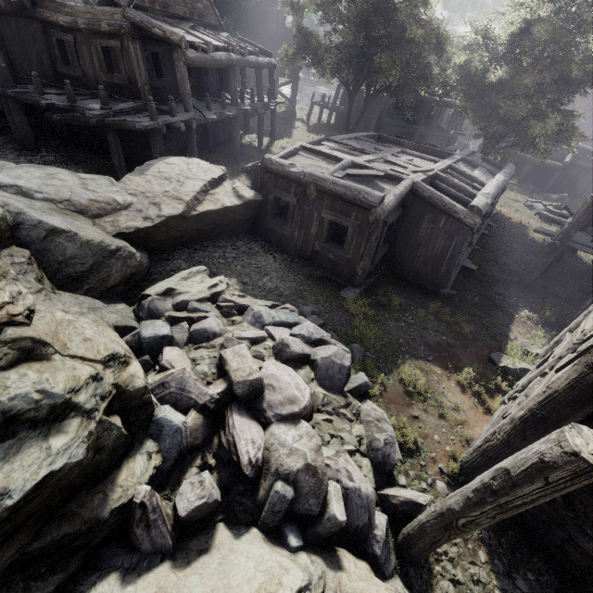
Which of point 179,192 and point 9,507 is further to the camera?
point 179,192

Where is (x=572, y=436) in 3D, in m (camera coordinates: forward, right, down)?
(2.68, 2.49, 1.27)

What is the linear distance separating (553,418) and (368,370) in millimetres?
3611

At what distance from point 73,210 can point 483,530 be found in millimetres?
10831

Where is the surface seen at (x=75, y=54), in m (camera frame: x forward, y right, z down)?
(12.89, -9.61, -10.53)

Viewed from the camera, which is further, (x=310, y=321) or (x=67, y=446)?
(x=310, y=321)

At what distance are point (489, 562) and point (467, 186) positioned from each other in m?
11.8

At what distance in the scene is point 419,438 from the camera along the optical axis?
602 centimetres

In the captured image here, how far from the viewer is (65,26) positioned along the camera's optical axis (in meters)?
12.4

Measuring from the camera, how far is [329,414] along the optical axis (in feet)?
18.4

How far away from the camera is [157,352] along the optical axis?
19.5ft

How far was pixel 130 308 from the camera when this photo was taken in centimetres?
723

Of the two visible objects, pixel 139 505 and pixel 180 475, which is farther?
pixel 180 475

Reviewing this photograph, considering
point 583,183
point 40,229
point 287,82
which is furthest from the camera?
point 287,82

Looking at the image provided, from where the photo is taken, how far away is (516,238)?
56.7 ft

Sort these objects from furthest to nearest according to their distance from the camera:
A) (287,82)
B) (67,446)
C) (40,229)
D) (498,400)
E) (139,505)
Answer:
(287,82), (498,400), (40,229), (139,505), (67,446)

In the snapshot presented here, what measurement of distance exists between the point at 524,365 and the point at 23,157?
20.2 metres

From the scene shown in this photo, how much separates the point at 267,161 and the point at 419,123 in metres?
23.4

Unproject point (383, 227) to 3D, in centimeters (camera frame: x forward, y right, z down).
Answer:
(922, 269, -215)

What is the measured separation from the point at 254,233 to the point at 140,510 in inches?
379

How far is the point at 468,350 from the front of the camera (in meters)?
8.83

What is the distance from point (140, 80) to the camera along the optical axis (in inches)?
496

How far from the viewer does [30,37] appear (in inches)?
514
